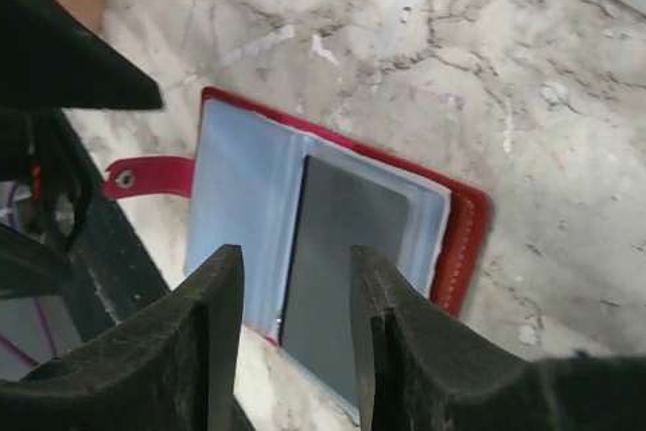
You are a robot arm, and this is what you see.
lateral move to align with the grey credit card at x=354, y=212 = Right: 18 mm
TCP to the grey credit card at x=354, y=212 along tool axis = 44 mm
